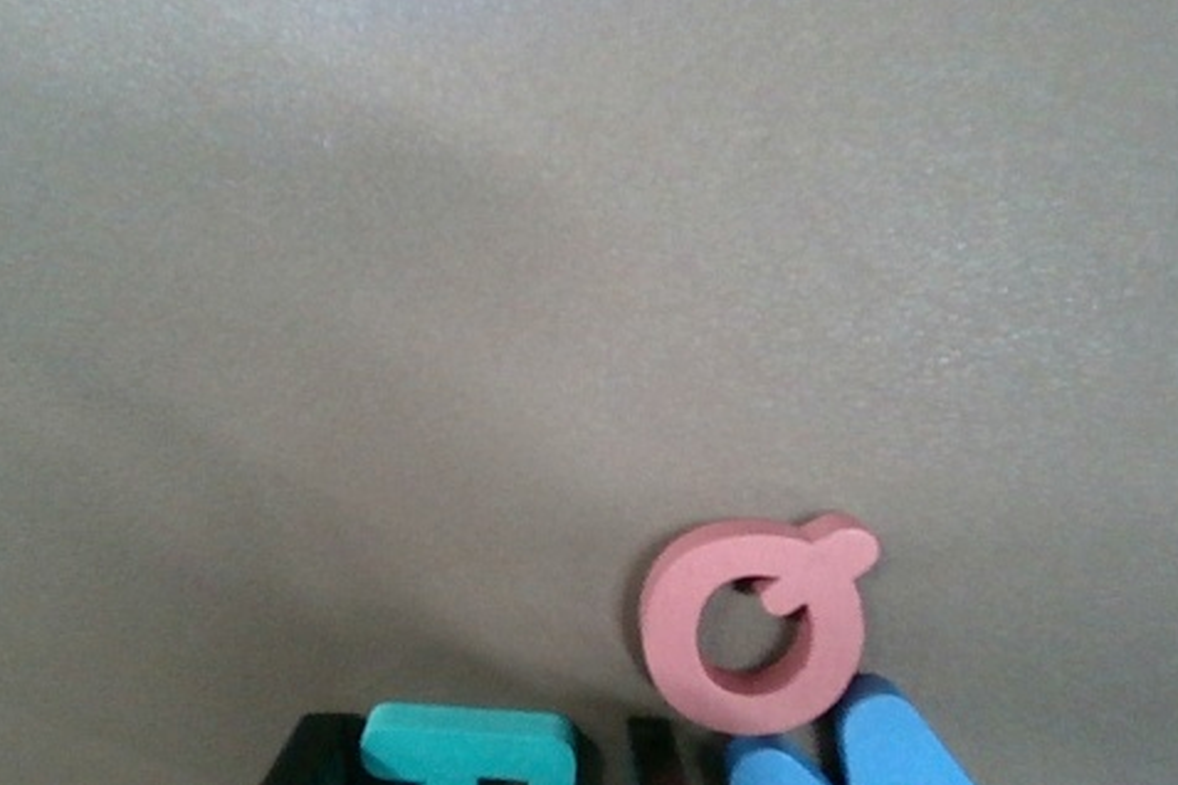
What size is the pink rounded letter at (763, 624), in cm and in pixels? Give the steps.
Physical size ≈ 3.3 cm
Edges: (640, 624), (863, 624)
Size in pixels = 863 - 640 = 223 px
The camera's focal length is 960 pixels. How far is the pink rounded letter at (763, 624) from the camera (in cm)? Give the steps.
Depth = focal length * physical size / size in pixels = 960 * 3.3 / 223 = 14.2 cm
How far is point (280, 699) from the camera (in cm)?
15.4
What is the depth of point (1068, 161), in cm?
13.4
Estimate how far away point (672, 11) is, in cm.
13.3
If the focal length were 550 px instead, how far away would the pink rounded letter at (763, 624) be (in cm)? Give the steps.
Depth = focal length * physical size / size in pixels = 550 * 3.3 / 223 = 8.1 cm
